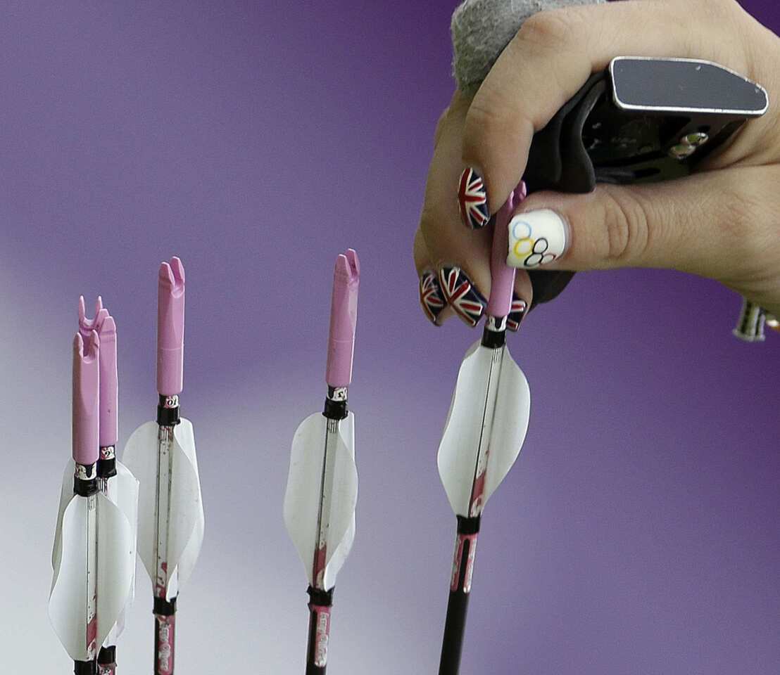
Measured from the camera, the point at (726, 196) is 51.4 cm away.
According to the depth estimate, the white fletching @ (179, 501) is 54.3 cm from the camera.
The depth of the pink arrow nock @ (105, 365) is 49.6 cm.
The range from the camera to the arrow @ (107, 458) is 51.0 cm.
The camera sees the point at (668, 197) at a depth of 51.0 cm.
